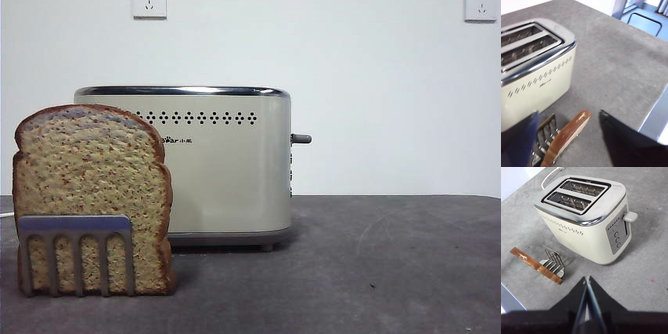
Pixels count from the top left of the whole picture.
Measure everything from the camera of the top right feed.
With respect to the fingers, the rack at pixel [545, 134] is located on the left.
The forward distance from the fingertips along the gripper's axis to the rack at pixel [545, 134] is 206 mm.
